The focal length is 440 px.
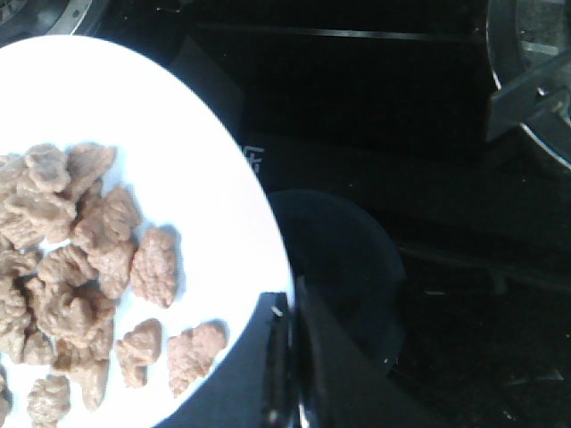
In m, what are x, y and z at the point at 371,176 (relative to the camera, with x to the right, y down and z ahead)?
(0.047, -0.014, 0.231)

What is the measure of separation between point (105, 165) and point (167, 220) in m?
0.029

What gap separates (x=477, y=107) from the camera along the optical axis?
218mm

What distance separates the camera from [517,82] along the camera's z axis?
159mm

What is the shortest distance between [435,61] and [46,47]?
18.0 cm

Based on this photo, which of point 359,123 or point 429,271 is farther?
point 359,123

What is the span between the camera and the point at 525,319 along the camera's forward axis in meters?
0.194

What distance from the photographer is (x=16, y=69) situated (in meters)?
0.145

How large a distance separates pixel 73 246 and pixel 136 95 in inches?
2.24

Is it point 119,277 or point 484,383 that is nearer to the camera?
point 119,277

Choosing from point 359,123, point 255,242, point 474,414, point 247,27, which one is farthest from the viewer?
point 247,27

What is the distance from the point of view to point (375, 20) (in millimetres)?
245

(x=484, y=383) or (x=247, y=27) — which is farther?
(x=247, y=27)

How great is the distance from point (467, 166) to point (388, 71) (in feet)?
0.217

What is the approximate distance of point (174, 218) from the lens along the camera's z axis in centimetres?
14.4

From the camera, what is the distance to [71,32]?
0.324 meters

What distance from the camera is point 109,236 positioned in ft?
0.483

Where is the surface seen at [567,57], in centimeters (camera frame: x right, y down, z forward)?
(10.2, -5.2, 15.9)

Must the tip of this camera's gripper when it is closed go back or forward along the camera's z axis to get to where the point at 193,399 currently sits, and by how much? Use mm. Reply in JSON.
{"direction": "back", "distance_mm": 48}

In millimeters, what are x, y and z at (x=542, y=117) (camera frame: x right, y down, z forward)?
(116, -39, 199)

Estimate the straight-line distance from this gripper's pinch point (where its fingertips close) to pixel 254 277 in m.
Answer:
0.020

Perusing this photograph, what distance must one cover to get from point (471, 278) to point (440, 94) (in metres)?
0.093

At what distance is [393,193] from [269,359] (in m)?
0.160

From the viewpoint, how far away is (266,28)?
27.1 cm

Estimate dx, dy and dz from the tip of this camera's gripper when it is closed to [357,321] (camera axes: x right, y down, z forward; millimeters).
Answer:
(33, 24, 94)

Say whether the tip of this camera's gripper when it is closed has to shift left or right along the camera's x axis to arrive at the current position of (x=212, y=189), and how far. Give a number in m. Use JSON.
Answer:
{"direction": "left", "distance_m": 0.024}

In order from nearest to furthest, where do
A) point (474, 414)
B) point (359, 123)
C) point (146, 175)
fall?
1. point (146, 175)
2. point (474, 414)
3. point (359, 123)
